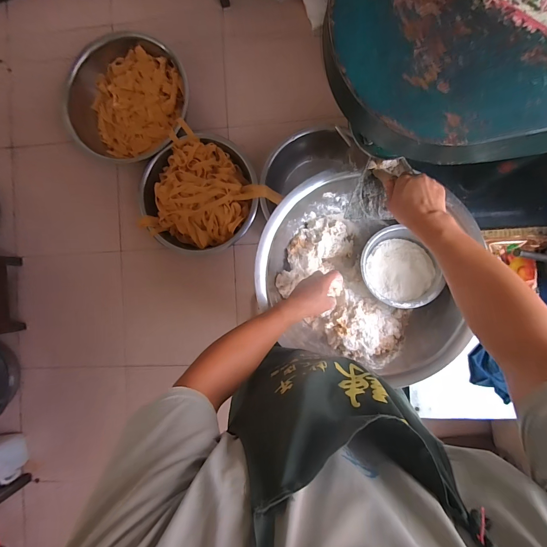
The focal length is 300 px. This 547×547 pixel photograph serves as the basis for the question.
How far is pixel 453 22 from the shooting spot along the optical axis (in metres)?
0.315

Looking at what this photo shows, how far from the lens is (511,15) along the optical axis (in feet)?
1.025

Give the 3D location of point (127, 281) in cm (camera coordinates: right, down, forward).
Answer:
(-75.2, 3.9, 155.7)

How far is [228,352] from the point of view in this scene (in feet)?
1.507

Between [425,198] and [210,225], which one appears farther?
[210,225]

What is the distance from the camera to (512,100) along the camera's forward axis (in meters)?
0.312

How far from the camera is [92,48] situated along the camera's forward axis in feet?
4.369

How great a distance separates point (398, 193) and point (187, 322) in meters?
1.323

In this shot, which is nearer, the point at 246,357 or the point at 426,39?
the point at 426,39

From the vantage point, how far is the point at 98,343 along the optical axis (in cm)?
157.7

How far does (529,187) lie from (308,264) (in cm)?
70.7

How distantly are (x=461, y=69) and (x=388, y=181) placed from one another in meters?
0.260

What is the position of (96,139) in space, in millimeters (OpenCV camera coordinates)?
(-863, -651, 1470)

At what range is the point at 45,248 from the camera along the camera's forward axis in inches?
62.18

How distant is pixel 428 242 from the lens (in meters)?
0.453

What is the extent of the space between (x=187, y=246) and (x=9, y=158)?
108.5 centimetres

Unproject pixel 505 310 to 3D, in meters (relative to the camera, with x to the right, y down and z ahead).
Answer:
(0.281, 0.045, 0.366)

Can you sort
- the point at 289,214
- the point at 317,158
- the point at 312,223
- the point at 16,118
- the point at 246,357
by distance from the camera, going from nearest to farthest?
the point at 246,357, the point at 289,214, the point at 312,223, the point at 317,158, the point at 16,118

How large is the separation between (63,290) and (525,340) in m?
1.879

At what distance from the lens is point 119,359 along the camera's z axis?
1.540 m

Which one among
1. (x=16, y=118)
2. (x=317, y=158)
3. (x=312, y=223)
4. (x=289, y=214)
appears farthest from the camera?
(x=16, y=118)

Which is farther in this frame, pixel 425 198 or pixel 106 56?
pixel 106 56

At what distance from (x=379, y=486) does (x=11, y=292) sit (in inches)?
75.49
